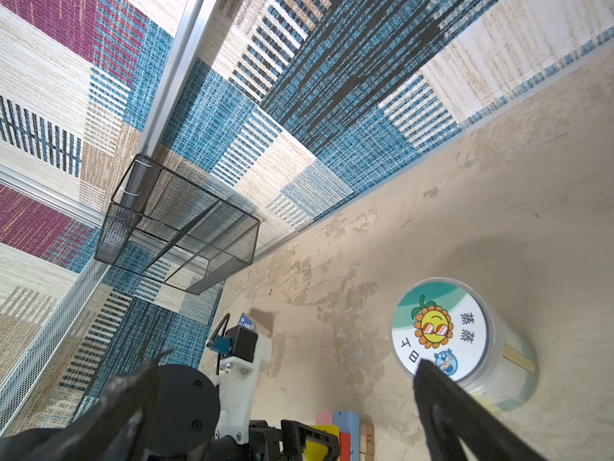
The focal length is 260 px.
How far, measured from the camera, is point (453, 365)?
197mm

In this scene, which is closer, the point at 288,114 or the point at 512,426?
the point at 512,426

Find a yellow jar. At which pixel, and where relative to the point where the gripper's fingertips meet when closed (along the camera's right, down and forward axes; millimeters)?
(454, 339), offset (118, 27, 109)

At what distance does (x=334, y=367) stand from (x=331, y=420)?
7.5 cm

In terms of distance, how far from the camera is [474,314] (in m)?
0.202

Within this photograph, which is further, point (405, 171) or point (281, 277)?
point (281, 277)

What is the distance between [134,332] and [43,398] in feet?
0.722

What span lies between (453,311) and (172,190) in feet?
2.011

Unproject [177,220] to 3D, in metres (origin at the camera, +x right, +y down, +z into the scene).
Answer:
(-0.374, -0.026, 0.717)

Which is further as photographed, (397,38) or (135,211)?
(135,211)

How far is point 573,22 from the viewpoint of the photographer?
1.064 ft

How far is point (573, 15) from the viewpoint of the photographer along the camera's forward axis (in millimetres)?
320

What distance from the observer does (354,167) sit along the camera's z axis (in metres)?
0.523

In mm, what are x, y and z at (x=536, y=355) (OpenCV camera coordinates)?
(192, 99, 235)

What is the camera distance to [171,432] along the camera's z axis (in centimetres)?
14.0

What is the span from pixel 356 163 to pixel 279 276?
303 mm

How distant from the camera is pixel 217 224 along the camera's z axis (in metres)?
0.701

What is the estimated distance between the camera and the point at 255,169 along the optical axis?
56.4 cm
